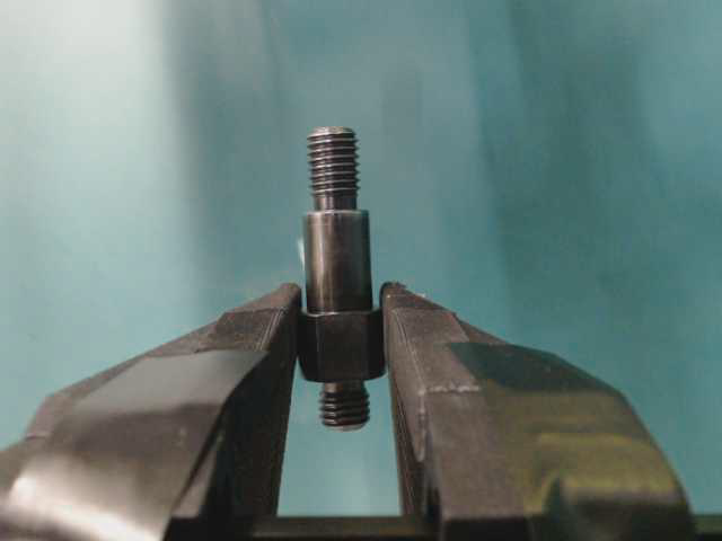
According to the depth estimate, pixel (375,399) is 7.8 in from the camera.
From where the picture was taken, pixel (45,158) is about 7.9 in away.
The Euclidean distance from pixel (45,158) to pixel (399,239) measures 3.9 in.
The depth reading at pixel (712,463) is 7.6 in.
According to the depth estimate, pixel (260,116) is 8.0 in from the camera.
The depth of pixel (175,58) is 8.1 in.
